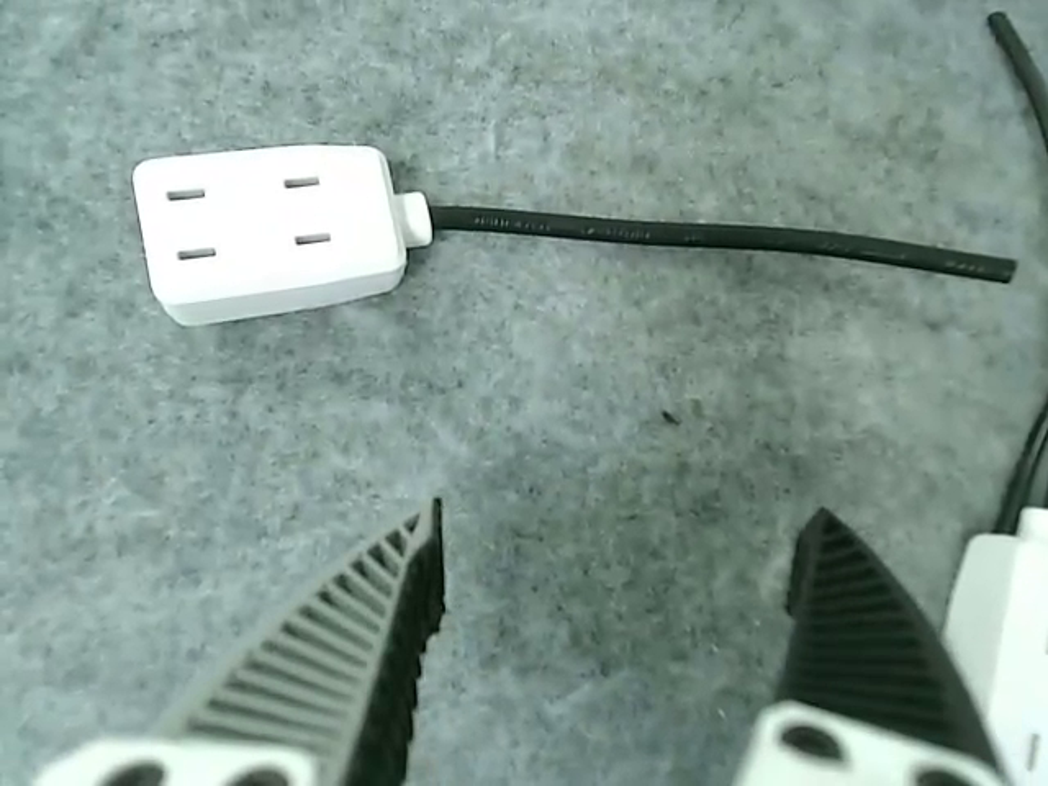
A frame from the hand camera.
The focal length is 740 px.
Looking at the picture, what's the actual width of the white plug at column 271, row 230? Measure in cm. Return JSON.
=> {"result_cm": 3.1}
What depth would a depth sensor at the camera report for the white plug at column 271, row 230? Measure in cm. Return JSON.
=> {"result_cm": 14.3}
longest dimension the white plug at column 271, row 230
Measure in cm. Return JSON.
=> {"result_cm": 5.6}
